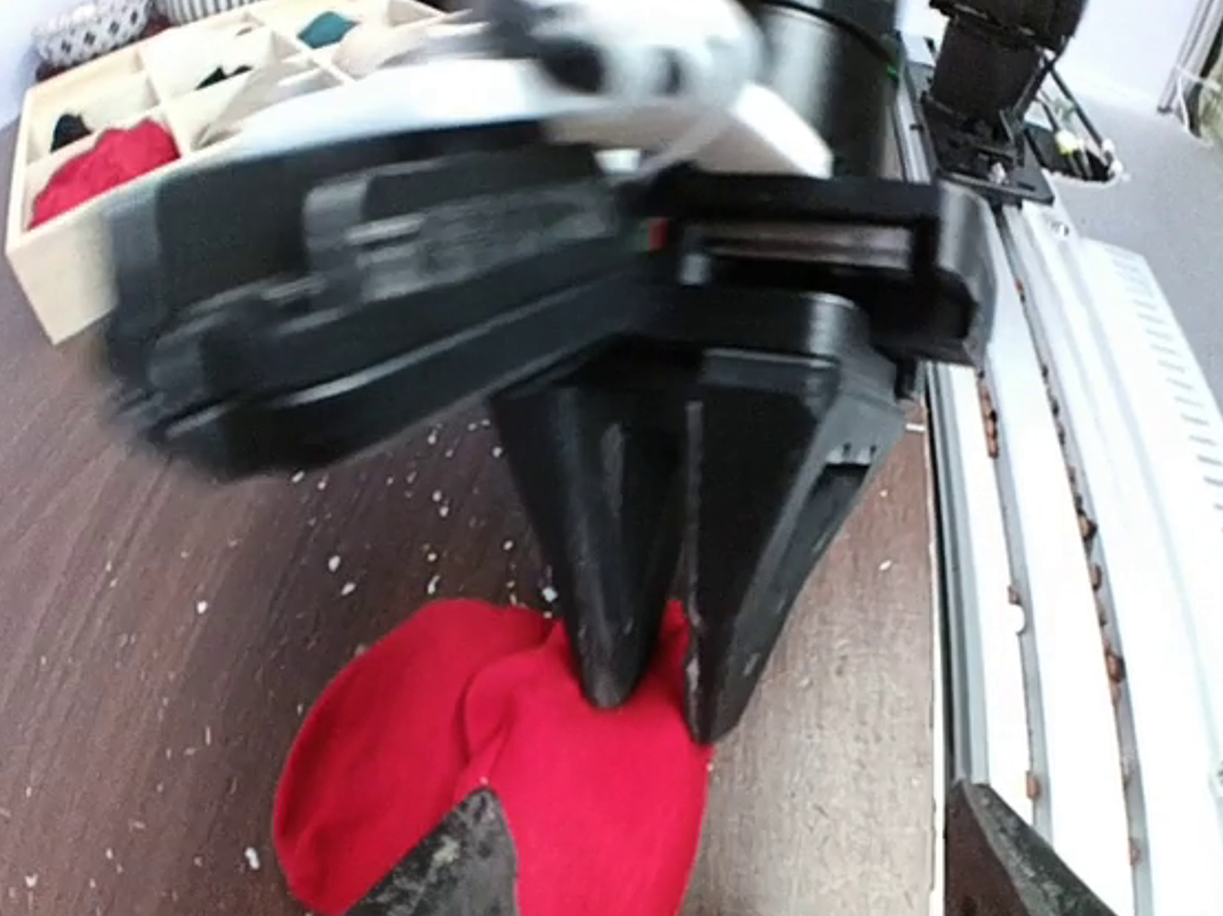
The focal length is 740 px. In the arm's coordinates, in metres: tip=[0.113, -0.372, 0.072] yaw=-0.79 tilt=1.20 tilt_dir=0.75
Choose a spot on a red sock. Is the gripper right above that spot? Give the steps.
Red sock: at (464, 700)
Spot straight below the gripper: (704, 895)
Offset right in the image: about -0.053 m
Offset up in the image: about 0.033 m
Image right, in the arm's axes = (cos(yaw), sin(yaw)) = (cos(-0.79), sin(-0.79)) = (0.704, -0.710)
Image up, in the arm's axes = (-sin(yaw), cos(yaw)) = (0.710, 0.704)
Move = offset right * image right + offset up * image up = -0.053 * (0.704, -0.710) + 0.033 * (0.710, 0.704) = (-0.014, 0.061) m
New position = tip + move = (0.113, -0.372) + (-0.014, 0.061) = (0.099, -0.311) m
Length of the move = sqrt((-0.014)^2 + 0.061^2) = 0.063 m
Lined up (within 0.02 m)? 0.063 >= 0.02, so no
